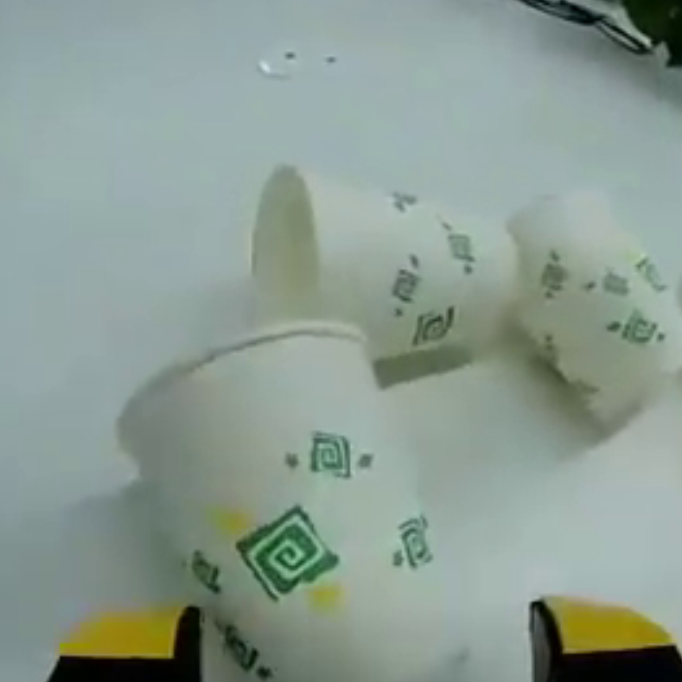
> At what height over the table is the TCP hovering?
I'd estimate 3.8 centimetres.
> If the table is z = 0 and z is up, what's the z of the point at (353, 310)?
Its height is 4.9 centimetres.
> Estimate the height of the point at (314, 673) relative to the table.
Its height is 5.1 centimetres.
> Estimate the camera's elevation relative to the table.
It's 16.4 centimetres up.
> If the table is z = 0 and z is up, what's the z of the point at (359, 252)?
Its height is 6.2 centimetres.
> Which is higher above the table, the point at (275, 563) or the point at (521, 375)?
The point at (275, 563) is higher.
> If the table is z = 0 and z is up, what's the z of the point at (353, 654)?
Its height is 5.5 centimetres.
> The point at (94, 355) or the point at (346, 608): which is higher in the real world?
It's the point at (346, 608).
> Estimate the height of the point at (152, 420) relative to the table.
It's 5.8 centimetres up.
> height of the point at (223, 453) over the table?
Its height is 6.3 centimetres.
